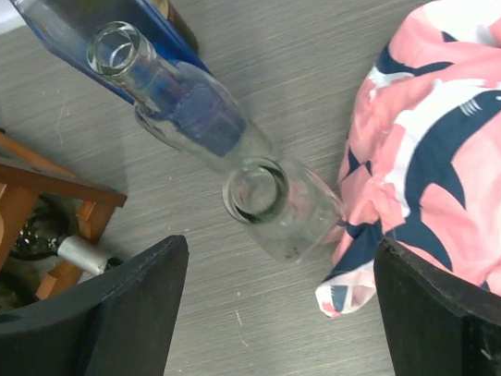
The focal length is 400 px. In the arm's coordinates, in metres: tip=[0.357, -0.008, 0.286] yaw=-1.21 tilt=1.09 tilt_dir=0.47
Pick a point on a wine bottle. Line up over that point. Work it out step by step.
Wine bottle: at (43, 241)
Going straight down, the gripper lands at: (332, 266)
Offset right in the image: about -0.300 m
Offset up in the image: about 0.026 m
Image right, in the arm's axes = (cos(yaw), sin(yaw)) = (cos(-1.21), sin(-1.21)) = (0.353, -0.936)
Image up, in the arm's axes = (-sin(yaw), cos(yaw)) = (0.936, 0.353)
Move = offset right * image right + offset up * image up = -0.300 * (0.353, -0.936) + 0.026 * (0.936, 0.353) = (-0.082, 0.290) m
New position = tip + move = (0.357, -0.008) + (-0.082, 0.290) = (0.275, 0.282) m
Length of the move = sqrt((-0.082)^2 + 0.290^2) = 0.301 m
Lined up already (within 0.02 m)? 0.301 >= 0.02, so no
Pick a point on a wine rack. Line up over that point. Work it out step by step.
Wine rack: at (21, 177)
Going straight down, the gripper lands at: (332, 266)
Offset right in the image: about -0.239 m
Offset up in the image: about 0.068 m
Image right, in the arm's axes = (cos(yaw), sin(yaw)) = (cos(-1.21), sin(-1.21)) = (0.353, -0.936)
Image up, in the arm's axes = (-sin(yaw), cos(yaw)) = (0.936, 0.353)
Move = offset right * image right + offset up * image up = -0.239 * (0.353, -0.936) + 0.068 * (0.936, 0.353) = (-0.021, 0.248) m
New position = tip + move = (0.357, -0.008) + (-0.021, 0.248) = (0.336, 0.240) m
Length of the move = sqrt((-0.021)^2 + 0.248^2) = 0.249 m
Lined up already (within 0.02 m)? 0.249 >= 0.02, so no
